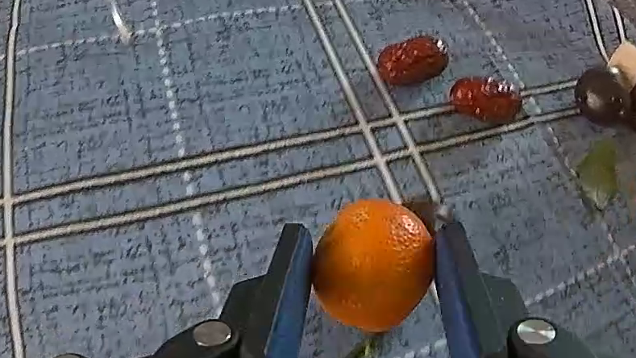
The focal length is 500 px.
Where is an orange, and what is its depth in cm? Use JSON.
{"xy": [373, 262], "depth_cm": 10.5}
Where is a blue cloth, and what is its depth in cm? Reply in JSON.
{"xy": [68, 189], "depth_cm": 15.0}
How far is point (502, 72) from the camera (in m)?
0.234
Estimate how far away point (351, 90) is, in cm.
20.6
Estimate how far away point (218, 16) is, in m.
0.212
